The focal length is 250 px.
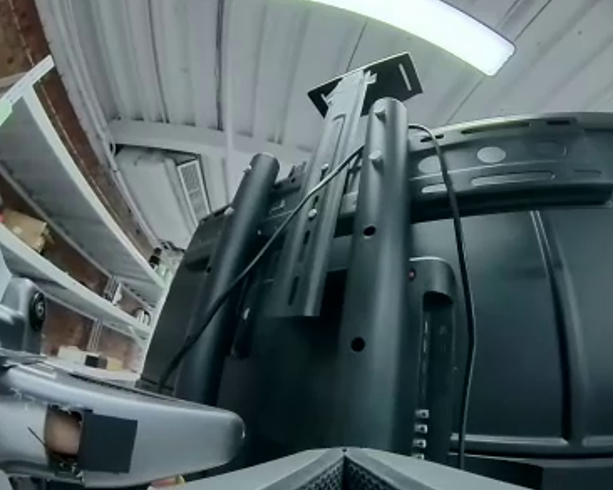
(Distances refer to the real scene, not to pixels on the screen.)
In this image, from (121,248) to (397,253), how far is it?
1.932 meters

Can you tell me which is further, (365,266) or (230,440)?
(365,266)

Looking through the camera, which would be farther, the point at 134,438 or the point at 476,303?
the point at 476,303

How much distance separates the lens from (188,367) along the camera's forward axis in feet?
0.808

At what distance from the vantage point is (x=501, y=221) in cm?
26.6

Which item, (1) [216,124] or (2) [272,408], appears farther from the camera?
(1) [216,124]

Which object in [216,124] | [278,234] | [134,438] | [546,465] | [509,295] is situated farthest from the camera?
[216,124]

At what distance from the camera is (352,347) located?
0.150 m

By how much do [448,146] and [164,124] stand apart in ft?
7.485

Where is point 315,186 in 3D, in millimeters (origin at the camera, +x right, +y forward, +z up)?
(11, 351, 79)

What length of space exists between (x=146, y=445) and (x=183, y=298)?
60.5 centimetres

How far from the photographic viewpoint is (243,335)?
0.349 meters

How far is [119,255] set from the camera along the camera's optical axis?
171.4 centimetres

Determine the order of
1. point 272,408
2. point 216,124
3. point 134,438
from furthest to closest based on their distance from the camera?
point 216,124 → point 272,408 → point 134,438

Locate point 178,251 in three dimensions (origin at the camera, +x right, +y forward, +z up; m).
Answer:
(-1.554, 3.036, -0.026)

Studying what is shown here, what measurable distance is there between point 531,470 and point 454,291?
0.189m

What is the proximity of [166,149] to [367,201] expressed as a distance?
2281 millimetres

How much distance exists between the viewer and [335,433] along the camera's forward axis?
0.404 feet

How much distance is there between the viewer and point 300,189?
38.1cm

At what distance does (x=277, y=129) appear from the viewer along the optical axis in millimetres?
1922

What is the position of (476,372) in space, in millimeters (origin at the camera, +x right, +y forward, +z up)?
(165, 188, -116)

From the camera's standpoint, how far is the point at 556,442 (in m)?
0.103

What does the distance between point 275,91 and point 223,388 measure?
1.819 meters
